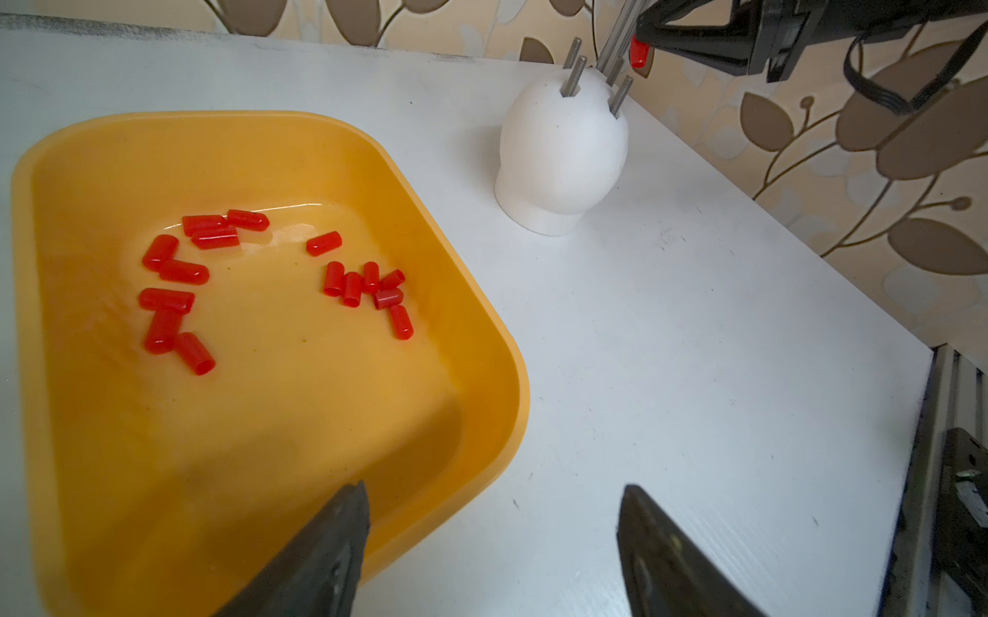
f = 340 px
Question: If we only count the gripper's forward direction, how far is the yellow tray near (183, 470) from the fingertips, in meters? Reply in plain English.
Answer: The forward offset of the yellow tray near (183, 470) from the gripper's fingertips along the tool axis is 0.047 m.

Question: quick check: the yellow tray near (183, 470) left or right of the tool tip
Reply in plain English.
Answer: In this image, the yellow tray near (183, 470) sits on the gripper's left.

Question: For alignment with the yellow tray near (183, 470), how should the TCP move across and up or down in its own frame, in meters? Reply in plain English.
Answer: In the end effector's frame, pointing the fingers straight at the yellow tray near (183, 470) calls for a shift of 0.142 m left and 0.046 m down.

